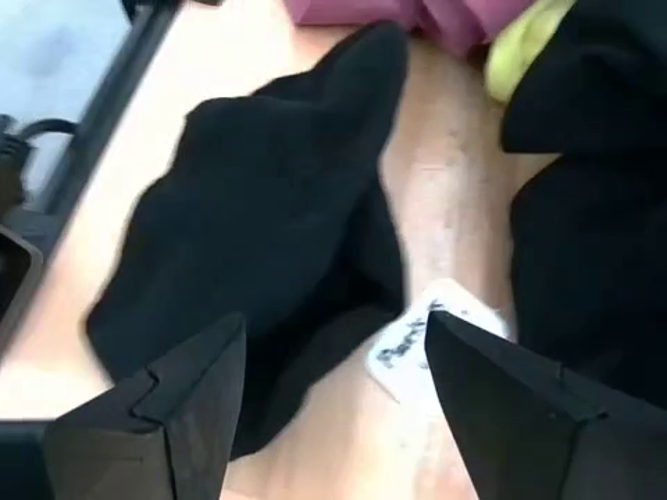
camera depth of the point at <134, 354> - 14.4 centimeters
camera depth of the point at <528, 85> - 17.0 centimeters
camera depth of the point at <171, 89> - 21.4 centimeters
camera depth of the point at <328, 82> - 16.6 centimeters
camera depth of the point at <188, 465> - 6.4 centimeters
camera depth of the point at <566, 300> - 16.1 centimeters
